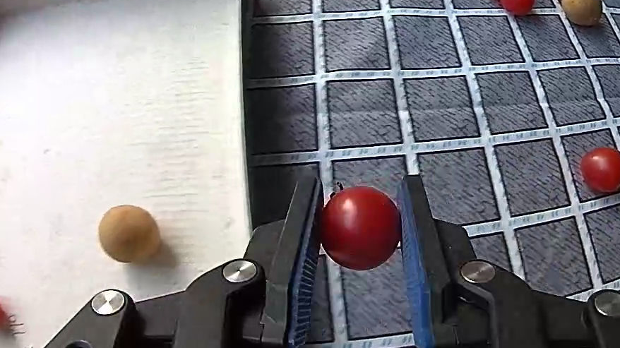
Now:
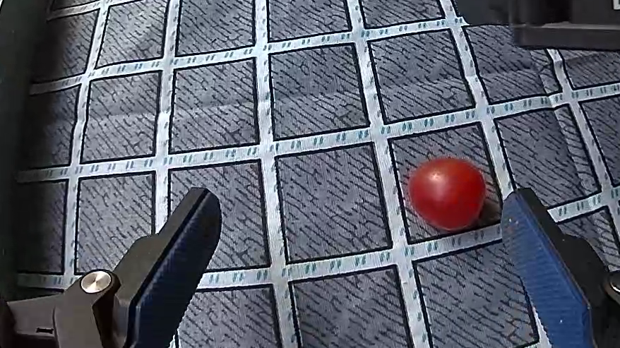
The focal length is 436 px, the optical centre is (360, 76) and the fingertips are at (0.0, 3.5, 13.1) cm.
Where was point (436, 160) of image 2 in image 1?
[595, 149]
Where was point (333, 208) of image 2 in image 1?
[535, 180]
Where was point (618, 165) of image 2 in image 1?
out of view
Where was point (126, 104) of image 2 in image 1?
[368, 103]
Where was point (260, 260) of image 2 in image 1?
[494, 216]
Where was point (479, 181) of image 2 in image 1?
out of view
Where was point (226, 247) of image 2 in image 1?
[469, 207]
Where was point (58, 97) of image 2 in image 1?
[290, 92]
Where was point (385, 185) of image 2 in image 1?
[562, 165]
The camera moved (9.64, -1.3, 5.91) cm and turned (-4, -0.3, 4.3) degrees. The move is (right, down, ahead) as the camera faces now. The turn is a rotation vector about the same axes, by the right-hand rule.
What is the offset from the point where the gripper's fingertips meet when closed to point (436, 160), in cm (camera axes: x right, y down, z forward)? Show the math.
Match in image 1: (595, 149)
Lens distortion: too large to triangulate
Depth by eye ≈ 13.0 cm
Right of the camera = (x - centre x) * depth / focal length = (436 - 360) * 13.0 / 436 = 2.3 cm
Down from the camera = (y - centre y) * depth / focal length = (160 - 76) * 13.0 / 436 = 2.5 cm
Offset = (right, down, depth) - fingertips = (2.3, 2.5, 13.0) - (0.0, 3.5, 13.1) = (2.3, -1.0, -0.1) cm
Is that point where the fingertips would close? maybe
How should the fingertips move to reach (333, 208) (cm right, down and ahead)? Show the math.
Match in image 1: (535, 180)
Lens distortion: too large to triangulate
Depth by eye ≈ 13.6 cm
Right of the camera = (x - centre x) * depth / focal length = (333 - 360) * 13.6 / 436 = -0.8 cm
Down from the camera = (y - centre y) * depth / focal length = (208 - 76) * 13.6 / 436 = 4.1 cm
Offset = (right, down, depth) - fingertips = (-0.8, 4.1, 13.6) - (0.0, 3.5, 13.1) = (-0.8, 0.6, 0.5) cm
Is that point where the fingertips would close? yes
